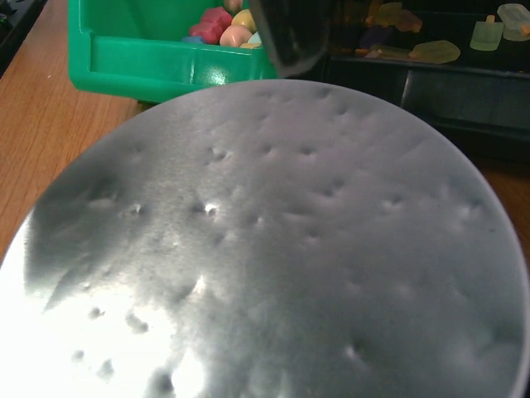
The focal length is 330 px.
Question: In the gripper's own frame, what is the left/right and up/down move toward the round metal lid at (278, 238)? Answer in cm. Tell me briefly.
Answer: 0.2 centimeters right and 4.3 centimeters up in the tool frame.

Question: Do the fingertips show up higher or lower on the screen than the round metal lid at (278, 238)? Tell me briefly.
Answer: The fingertips are lower in the 2D image.

